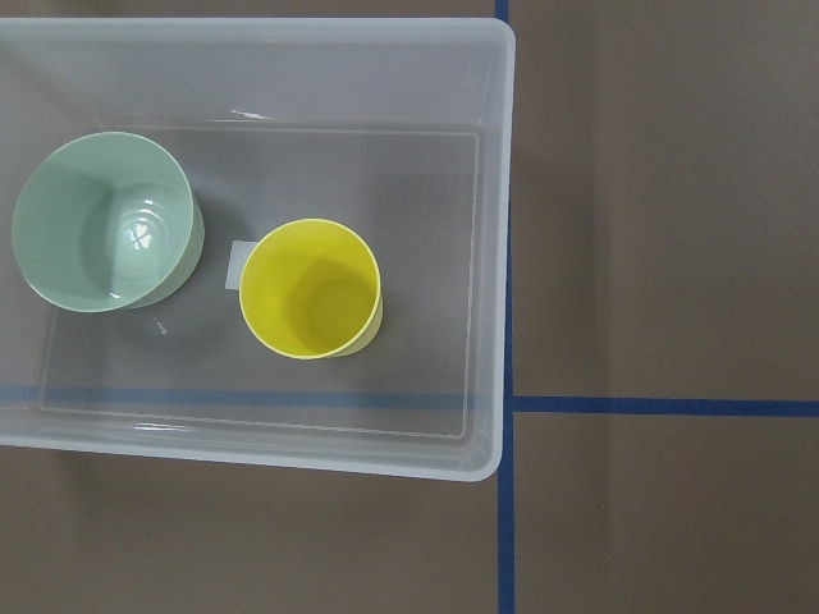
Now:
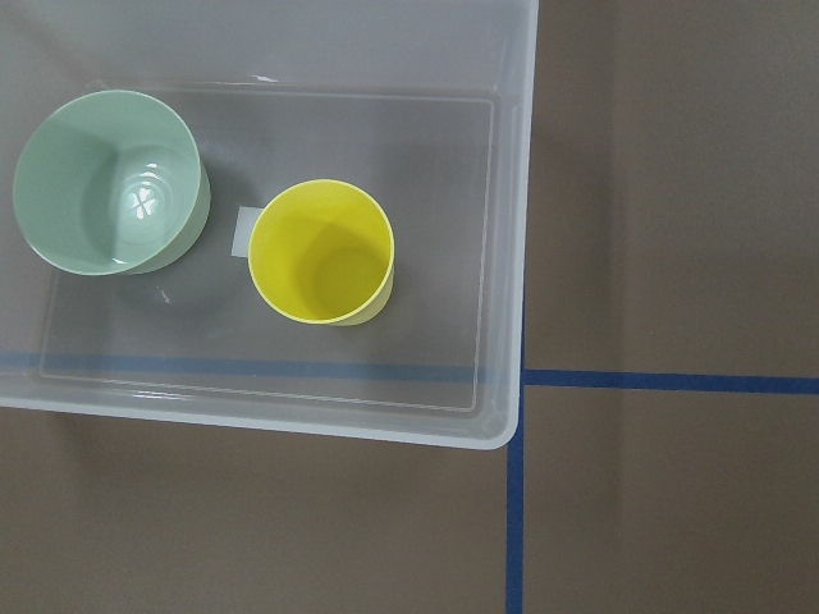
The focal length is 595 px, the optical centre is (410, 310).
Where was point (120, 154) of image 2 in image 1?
[117, 191]
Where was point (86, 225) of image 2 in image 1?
[84, 261]
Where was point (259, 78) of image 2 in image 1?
[249, 116]
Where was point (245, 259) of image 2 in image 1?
[237, 294]
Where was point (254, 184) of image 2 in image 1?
[246, 218]
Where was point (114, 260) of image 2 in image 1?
[111, 295]
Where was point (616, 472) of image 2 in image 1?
[604, 496]
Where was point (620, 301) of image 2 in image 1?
[605, 327]
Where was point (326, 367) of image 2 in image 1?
[320, 397]
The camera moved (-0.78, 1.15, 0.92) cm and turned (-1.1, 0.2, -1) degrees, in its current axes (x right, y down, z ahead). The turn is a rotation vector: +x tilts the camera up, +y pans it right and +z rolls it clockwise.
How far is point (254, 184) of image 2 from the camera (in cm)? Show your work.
In image 1: (246, 218)
Lens distortion: small
Without the rotation = (246, 218) rotated by (1.1, -0.2, 1) degrees = (245, 203)
Parallax in y = 203 - 184 = 19 px
Pixels from centre = 203 - 310 = -107 px
Depth = (focal length × move down - pixels from centre × move ahead) / parallax = (595 × 1.15 - (-107) × 0.92) / 19 = (684.25 - (-98.44)) / 19 = 782.69 / 19 = 41.2 cm
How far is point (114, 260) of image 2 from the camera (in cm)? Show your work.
In image 1: (111, 295)
Lens distortion: small
Without the rotation = (111, 295) rotated by (1.1, -0.2, 1) degrees = (109, 278)
Parallax in y = 278 - 260 = 18 px
Pixels from centre = 278 - 310 = -32 px
Depth = (focal length × move down - pixels from centre × move ahead) / parallax = (595 × 1.15 - (-32) × 0.92) / 18 = (684.25 - (-29.44)) / 18 = 713.69 / 18 = 39.6 cm
